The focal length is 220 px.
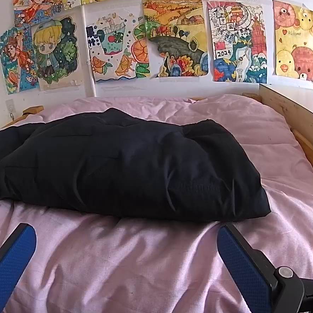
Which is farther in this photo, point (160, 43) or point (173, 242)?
point (160, 43)

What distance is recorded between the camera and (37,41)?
2.715 feet

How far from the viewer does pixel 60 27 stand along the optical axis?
800 millimetres

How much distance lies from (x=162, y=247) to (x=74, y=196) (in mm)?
128

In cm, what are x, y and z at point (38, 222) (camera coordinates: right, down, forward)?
(-16.1, 9.3, 26.1)

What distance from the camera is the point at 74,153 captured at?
272 mm

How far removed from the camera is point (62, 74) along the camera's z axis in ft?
2.991

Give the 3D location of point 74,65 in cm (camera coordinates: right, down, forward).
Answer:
(-36.8, -42.5, 89.0)

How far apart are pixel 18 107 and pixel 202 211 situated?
1.146 metres

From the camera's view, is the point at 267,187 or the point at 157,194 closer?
the point at 157,194

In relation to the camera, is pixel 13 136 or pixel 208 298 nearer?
pixel 208 298

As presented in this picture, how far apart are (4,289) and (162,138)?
10.39 inches

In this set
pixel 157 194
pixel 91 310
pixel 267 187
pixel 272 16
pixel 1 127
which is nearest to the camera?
pixel 91 310

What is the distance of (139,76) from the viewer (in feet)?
2.964

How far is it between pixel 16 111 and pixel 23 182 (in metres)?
0.998

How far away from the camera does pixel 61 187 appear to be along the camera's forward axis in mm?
256

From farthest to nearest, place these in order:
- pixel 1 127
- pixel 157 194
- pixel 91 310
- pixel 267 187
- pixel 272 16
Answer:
pixel 1 127, pixel 272 16, pixel 267 187, pixel 157 194, pixel 91 310

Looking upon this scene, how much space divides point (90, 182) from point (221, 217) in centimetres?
16.9

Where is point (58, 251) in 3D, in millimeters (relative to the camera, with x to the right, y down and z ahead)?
(-120, 120, 234)

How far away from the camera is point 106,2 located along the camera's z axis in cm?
74.6

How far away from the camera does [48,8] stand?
2.443ft

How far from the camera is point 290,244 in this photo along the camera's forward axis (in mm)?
228

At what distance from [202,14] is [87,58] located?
53.9 centimetres
